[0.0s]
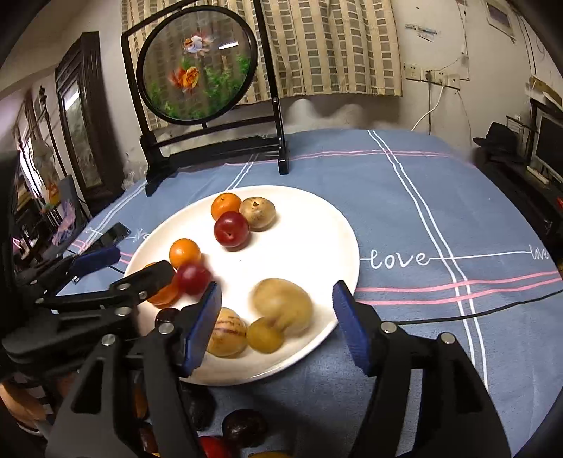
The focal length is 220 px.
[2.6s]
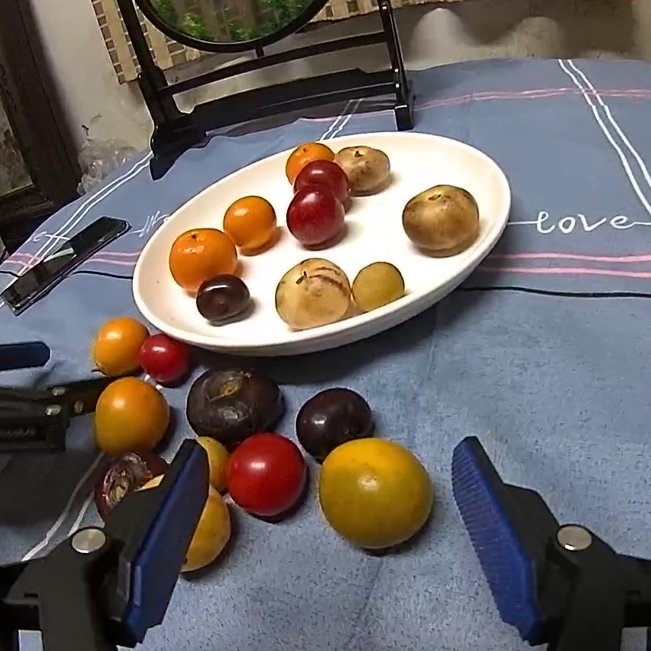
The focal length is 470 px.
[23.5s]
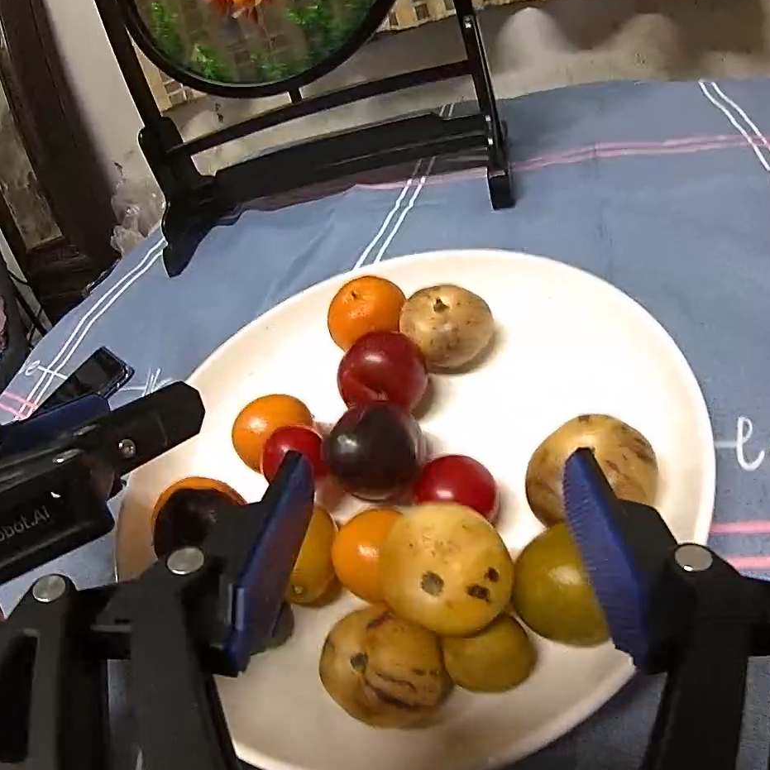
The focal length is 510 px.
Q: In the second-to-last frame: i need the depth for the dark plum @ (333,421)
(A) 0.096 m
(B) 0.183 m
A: (B)
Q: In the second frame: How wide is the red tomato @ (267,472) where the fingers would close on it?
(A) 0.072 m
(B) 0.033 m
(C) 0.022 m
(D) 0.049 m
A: (B)
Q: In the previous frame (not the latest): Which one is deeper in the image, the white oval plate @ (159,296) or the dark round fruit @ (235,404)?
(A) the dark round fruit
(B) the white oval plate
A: (B)
